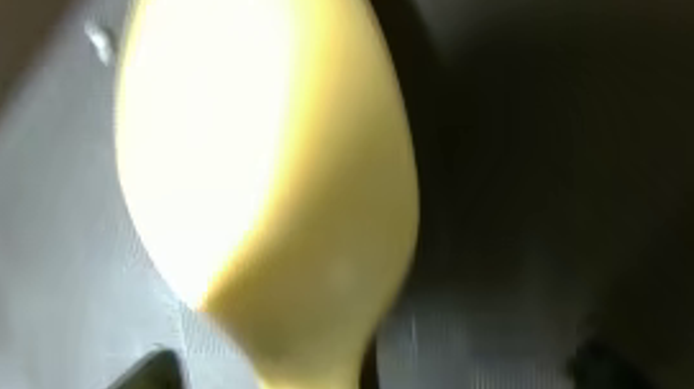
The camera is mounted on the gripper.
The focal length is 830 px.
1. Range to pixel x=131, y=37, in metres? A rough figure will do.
0.10
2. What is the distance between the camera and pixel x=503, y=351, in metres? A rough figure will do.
0.10
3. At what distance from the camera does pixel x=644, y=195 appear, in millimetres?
94
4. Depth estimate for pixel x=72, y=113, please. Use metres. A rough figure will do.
0.11
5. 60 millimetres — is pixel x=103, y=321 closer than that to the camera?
No.
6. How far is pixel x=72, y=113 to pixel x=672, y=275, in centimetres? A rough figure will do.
8
